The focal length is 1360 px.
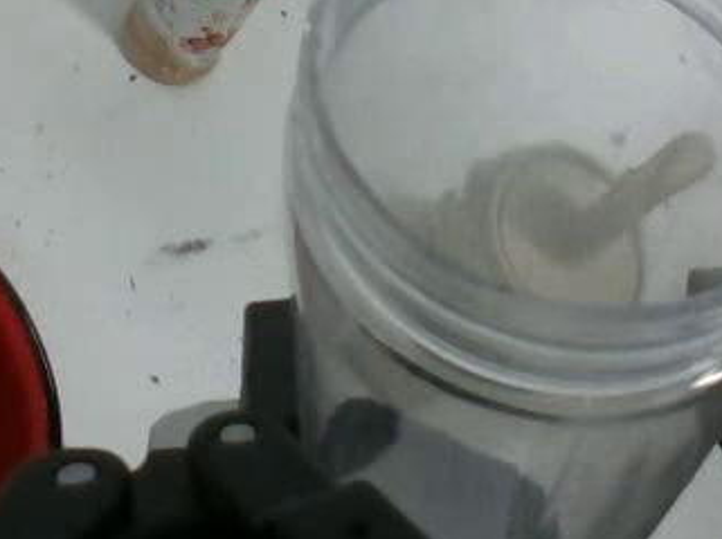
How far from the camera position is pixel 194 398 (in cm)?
44.1

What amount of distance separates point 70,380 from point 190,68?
12.5 cm

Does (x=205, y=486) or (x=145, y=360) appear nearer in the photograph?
(x=205, y=486)

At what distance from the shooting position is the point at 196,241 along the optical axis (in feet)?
1.53

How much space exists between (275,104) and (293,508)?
39.9cm

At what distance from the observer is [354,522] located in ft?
0.38

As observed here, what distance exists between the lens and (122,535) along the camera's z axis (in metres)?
0.13

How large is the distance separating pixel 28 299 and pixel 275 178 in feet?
0.36

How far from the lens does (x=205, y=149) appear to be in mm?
483

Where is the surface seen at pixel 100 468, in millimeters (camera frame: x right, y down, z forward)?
(-26, 20, 137)

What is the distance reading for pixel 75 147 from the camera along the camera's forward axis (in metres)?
0.46

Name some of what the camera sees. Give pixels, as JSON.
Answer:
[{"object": "jar", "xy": [574, 216]}]

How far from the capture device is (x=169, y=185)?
0.47m

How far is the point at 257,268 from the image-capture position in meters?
0.47

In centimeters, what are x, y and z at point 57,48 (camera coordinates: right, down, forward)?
(-10.7, -7.8, 47.0)

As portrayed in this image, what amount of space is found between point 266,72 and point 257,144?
0.03 meters

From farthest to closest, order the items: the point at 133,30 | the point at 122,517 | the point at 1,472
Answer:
the point at 133,30 → the point at 1,472 → the point at 122,517

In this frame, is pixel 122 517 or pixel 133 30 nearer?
pixel 122 517
